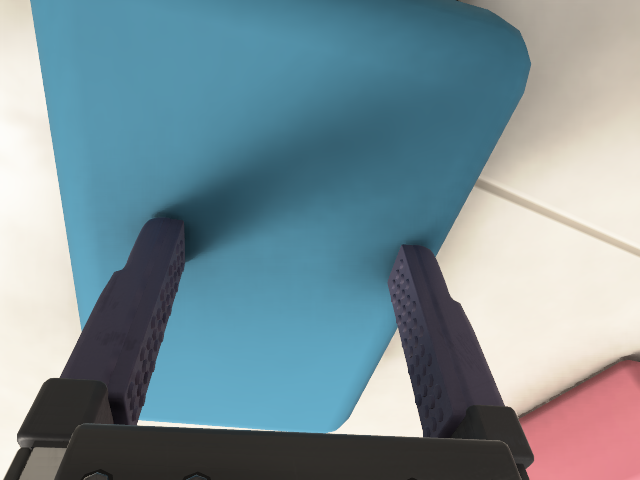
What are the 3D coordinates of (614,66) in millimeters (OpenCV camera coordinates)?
(92, -54, 134)

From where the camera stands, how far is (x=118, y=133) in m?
0.104

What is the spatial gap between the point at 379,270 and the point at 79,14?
10.1cm

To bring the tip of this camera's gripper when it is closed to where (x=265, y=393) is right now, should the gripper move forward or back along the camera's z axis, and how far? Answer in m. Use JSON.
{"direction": "forward", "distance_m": 0.047}

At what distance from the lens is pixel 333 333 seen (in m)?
0.155

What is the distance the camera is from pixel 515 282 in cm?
19.3

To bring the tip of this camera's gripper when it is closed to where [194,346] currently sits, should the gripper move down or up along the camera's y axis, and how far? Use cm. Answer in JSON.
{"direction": "down", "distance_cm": 3.5}

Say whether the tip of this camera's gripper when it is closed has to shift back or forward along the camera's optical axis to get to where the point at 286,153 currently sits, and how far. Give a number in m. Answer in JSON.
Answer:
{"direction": "back", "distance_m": 0.021}

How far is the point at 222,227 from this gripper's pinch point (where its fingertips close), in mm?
22

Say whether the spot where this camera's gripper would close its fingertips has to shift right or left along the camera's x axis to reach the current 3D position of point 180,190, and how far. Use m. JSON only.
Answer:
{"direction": "left", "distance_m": 0.029}

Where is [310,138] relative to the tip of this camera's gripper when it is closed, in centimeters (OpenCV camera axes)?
(0.6, -2.9, -2.3)

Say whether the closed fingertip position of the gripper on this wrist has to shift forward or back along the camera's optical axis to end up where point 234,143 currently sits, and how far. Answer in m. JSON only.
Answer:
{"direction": "back", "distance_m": 0.023}

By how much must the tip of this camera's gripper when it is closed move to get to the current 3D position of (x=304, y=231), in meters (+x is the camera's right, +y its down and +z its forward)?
(0.004, -0.006, -0.005)

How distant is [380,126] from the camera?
10.6 centimetres

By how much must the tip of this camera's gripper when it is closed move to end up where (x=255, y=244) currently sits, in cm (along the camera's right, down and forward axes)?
(-1.1, -0.3, -0.3)

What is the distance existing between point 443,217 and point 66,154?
10.3 centimetres

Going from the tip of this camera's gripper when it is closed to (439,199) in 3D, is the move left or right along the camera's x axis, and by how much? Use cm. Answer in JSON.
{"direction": "right", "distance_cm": 4.2}

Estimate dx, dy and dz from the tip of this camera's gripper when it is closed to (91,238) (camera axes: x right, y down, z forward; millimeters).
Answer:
(-58, -4, -6)

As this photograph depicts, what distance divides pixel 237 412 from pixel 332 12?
160 millimetres

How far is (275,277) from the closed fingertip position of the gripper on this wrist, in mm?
12
